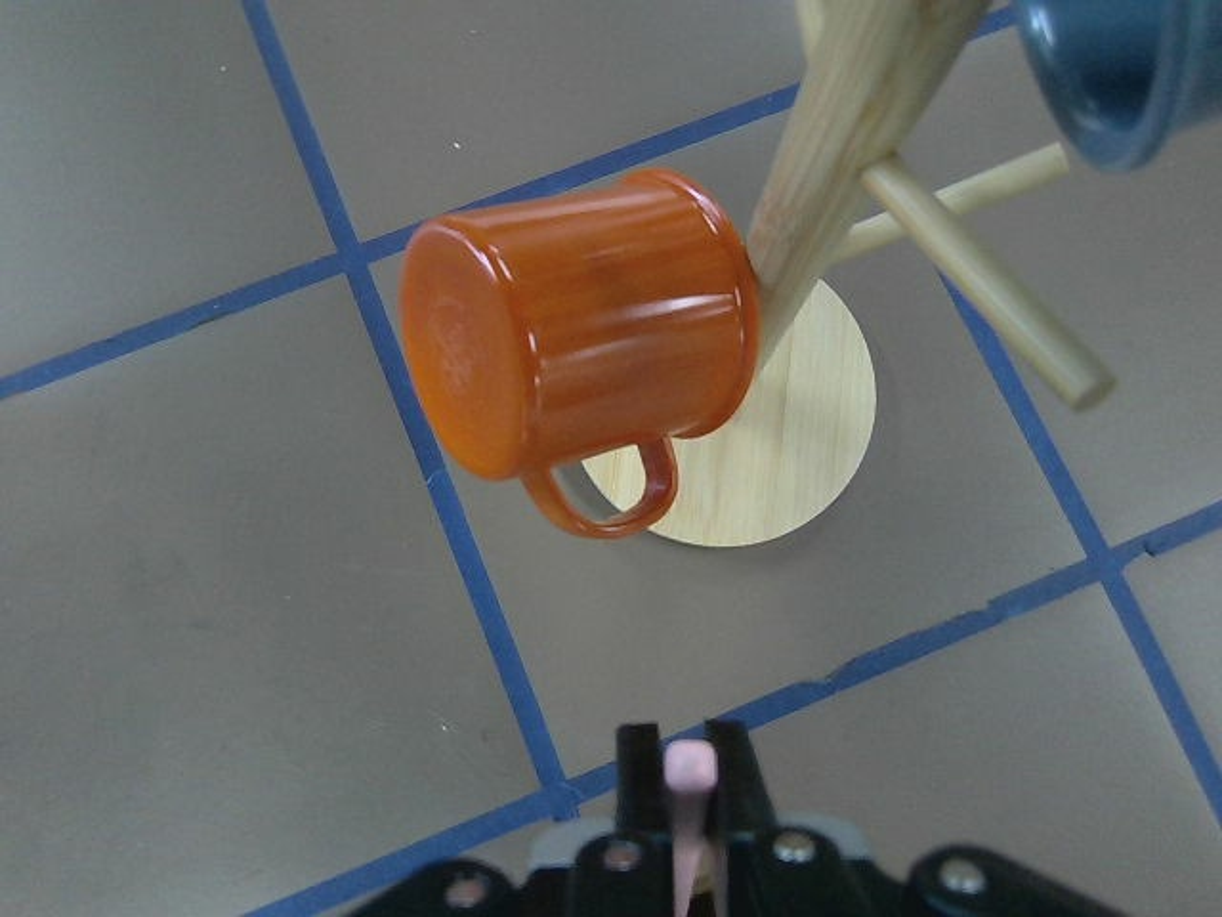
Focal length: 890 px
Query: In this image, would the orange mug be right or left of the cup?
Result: left
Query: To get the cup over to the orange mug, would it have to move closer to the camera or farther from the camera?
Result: farther
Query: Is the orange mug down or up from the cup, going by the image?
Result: down
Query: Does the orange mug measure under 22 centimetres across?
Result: yep
